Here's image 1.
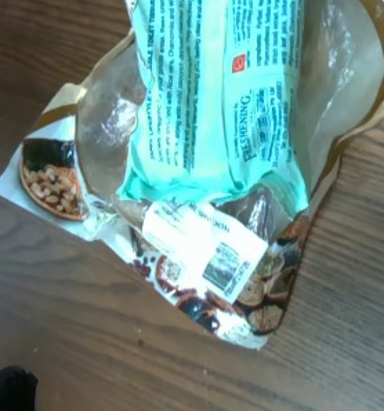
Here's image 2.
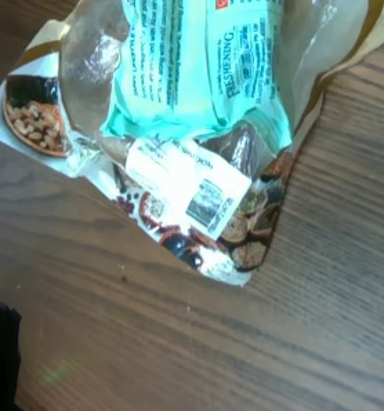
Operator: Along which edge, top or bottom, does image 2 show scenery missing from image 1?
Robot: bottom
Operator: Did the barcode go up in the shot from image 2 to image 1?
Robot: no
